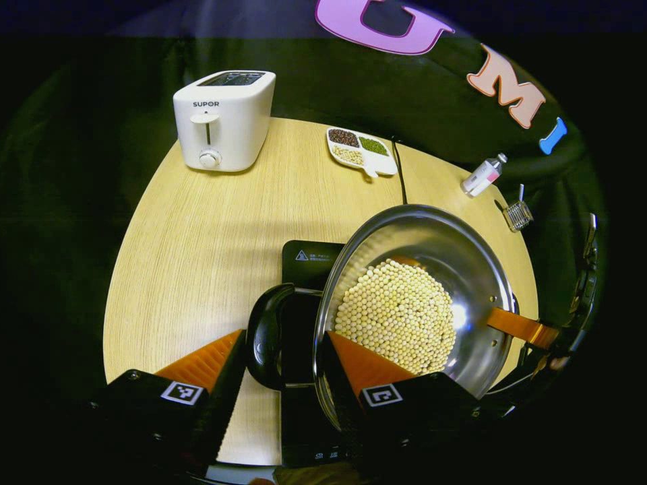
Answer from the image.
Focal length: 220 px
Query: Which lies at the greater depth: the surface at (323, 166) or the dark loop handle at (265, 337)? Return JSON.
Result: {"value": "surface at (323, 166)"}
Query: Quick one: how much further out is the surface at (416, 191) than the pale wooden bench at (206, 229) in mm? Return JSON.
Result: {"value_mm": 197}
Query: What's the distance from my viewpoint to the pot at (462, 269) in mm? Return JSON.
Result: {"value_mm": 236}
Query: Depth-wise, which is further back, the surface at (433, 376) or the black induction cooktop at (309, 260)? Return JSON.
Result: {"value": "black induction cooktop at (309, 260)"}
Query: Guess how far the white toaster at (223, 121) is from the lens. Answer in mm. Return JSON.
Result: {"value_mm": 202}
